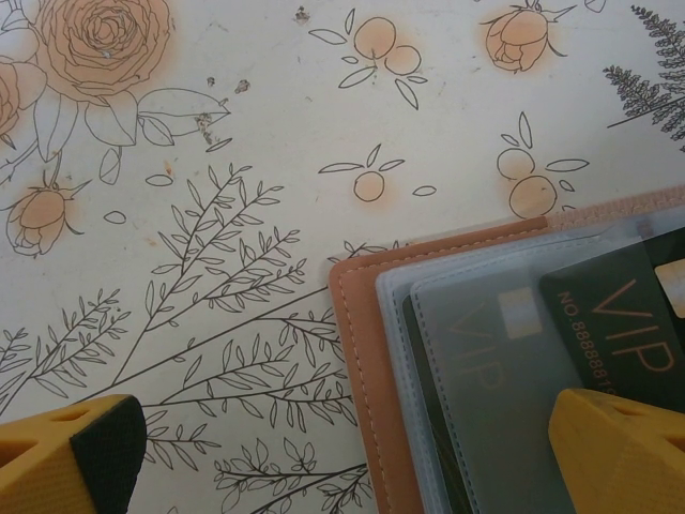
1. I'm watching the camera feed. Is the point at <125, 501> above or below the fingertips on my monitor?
Below
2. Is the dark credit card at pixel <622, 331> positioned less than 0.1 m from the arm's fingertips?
Yes
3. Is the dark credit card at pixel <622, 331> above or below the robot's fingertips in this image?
Above
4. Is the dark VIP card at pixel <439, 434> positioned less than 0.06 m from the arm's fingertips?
Yes
